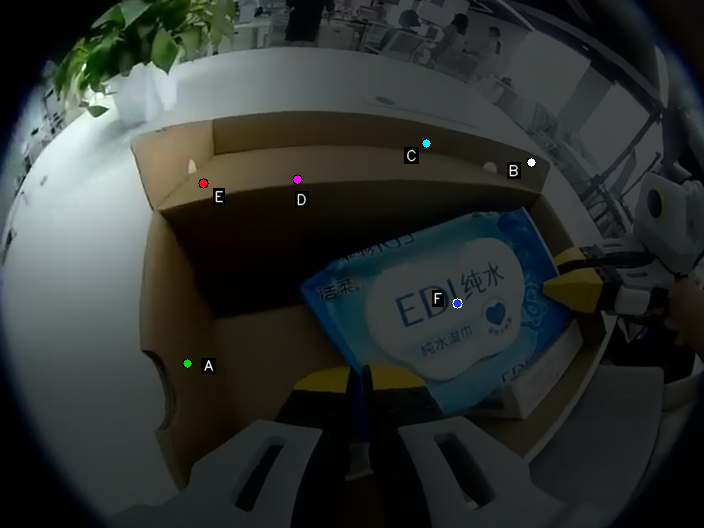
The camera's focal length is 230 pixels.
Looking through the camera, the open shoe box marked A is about 0.076 m away.
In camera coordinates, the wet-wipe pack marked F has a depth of 0.123 m.
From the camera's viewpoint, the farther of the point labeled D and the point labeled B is the point labeled B.
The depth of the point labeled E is 0.100 m.
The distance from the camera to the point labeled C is 0.264 m.
